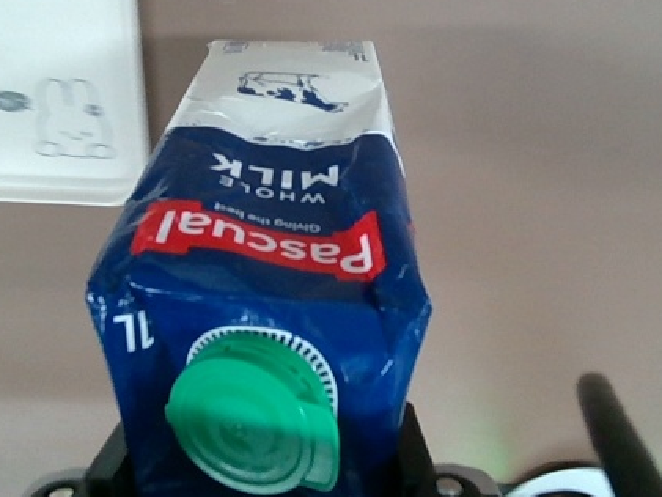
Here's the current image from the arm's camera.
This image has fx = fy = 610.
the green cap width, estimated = 1.2 inches
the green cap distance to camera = 4.5 inches
